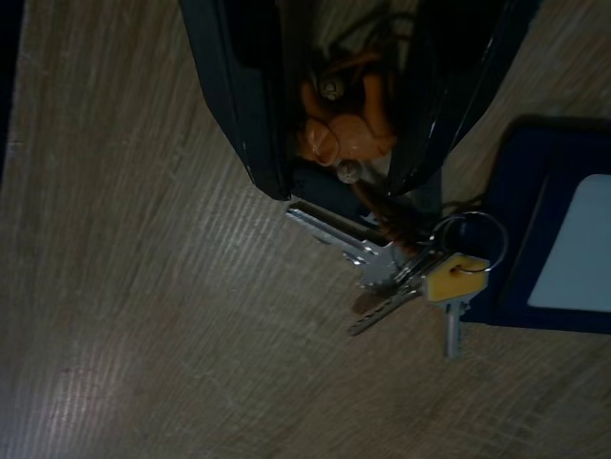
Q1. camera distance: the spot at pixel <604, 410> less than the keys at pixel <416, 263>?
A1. No.

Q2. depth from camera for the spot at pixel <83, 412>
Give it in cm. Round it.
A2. 17 cm.

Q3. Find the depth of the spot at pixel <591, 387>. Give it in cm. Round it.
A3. 16 cm.

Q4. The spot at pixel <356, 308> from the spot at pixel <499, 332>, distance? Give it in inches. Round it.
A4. 2 in.

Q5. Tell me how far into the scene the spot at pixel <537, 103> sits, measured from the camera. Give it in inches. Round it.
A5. 4 in.

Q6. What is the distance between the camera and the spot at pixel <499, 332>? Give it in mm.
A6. 147 mm.

